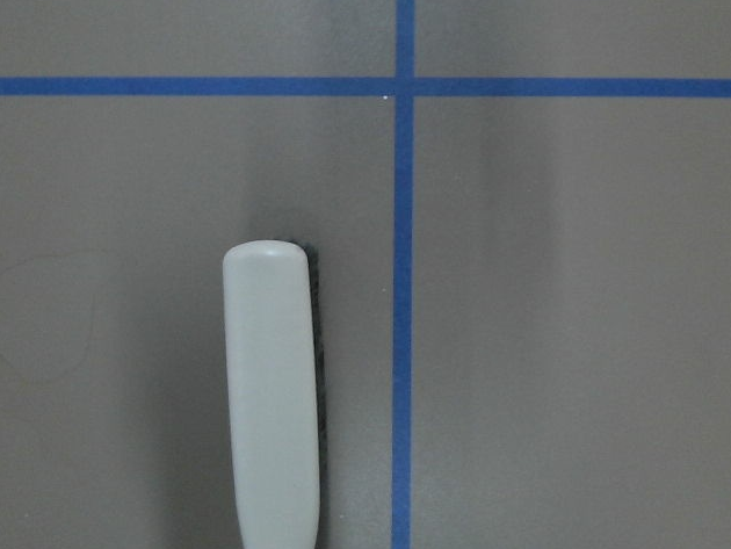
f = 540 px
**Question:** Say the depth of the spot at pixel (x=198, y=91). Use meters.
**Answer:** Maybe 0.285 m.

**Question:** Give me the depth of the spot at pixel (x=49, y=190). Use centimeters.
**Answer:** Close to 28.9 cm.

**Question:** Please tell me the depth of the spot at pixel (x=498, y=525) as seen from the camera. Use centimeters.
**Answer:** Roughly 28.7 cm from the viewpoint.

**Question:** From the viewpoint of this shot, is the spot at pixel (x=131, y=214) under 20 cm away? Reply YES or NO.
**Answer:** NO

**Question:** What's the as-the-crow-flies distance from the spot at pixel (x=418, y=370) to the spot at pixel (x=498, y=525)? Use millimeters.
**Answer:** Looks like 93 mm.

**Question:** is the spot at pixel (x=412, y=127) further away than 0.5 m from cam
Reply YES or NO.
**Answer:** NO

